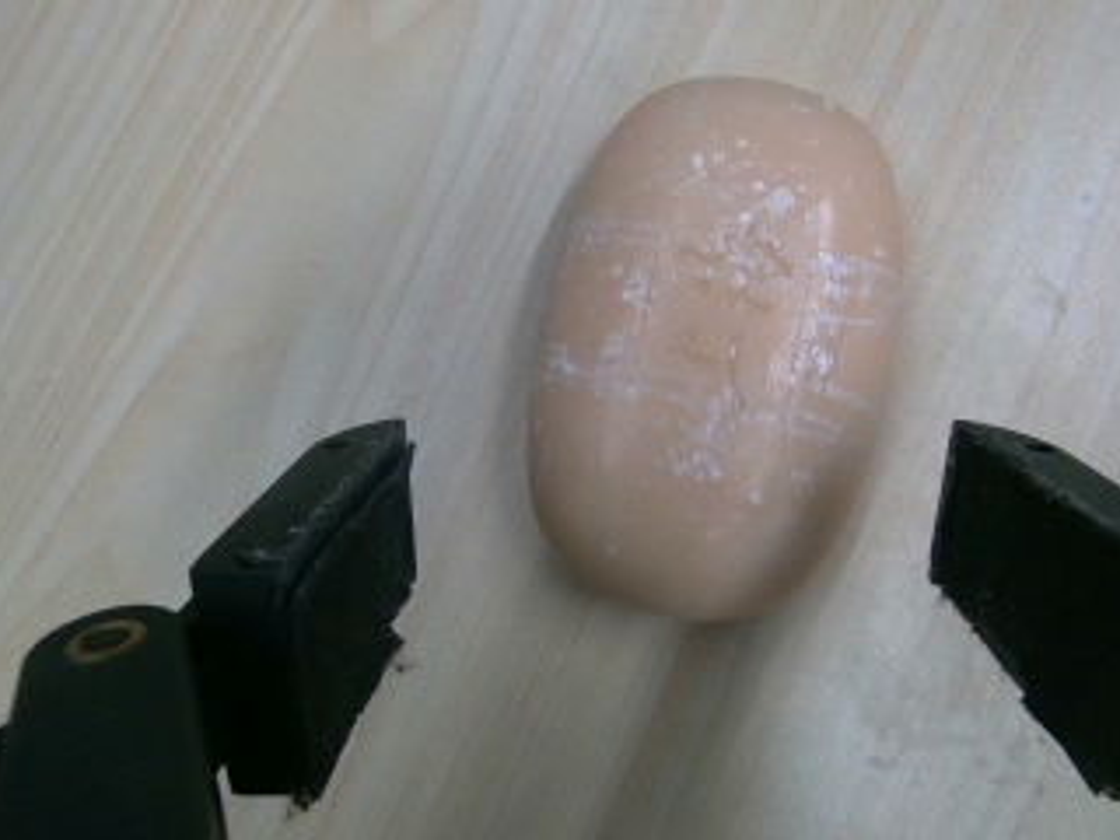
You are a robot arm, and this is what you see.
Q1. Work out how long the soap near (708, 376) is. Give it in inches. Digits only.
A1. 3.4

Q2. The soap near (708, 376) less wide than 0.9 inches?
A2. No

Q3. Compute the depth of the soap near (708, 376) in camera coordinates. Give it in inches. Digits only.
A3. 4.5

